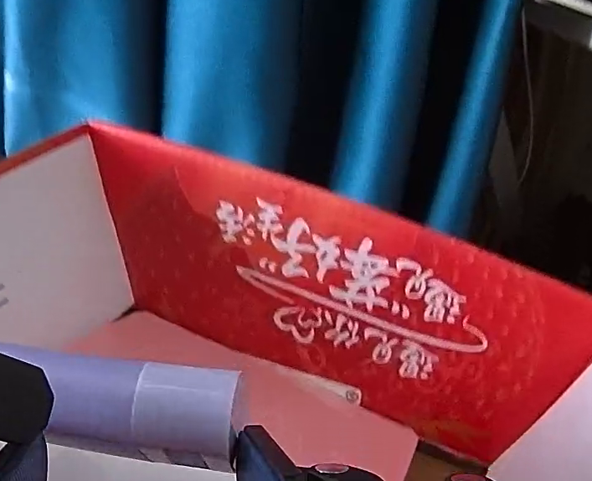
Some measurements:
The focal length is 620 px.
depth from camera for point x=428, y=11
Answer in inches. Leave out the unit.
15.4

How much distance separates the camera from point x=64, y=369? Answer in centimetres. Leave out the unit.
13.7

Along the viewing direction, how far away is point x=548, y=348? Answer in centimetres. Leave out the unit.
27.8

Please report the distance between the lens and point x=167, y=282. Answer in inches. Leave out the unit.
14.0

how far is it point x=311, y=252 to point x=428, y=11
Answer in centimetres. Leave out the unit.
19.4

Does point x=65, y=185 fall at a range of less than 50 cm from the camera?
Yes.

